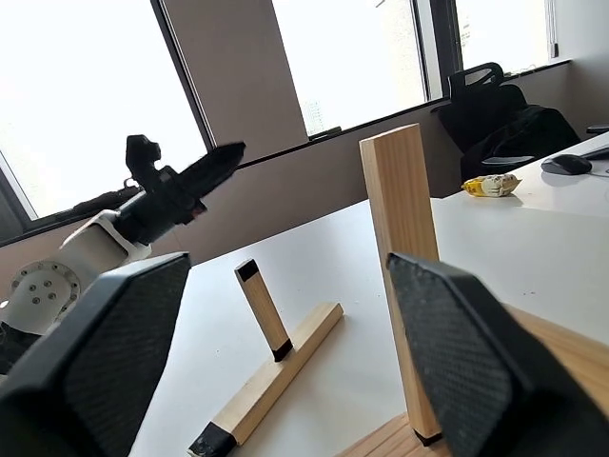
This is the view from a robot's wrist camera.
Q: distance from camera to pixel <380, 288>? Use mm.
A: ~441 mm.
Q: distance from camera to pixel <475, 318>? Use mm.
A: ~60 mm.
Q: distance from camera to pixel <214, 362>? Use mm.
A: ~393 mm.
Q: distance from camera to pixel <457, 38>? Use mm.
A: ~1599 mm.
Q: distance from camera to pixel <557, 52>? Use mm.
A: ~1775 mm.
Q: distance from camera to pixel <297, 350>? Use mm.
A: ~338 mm.
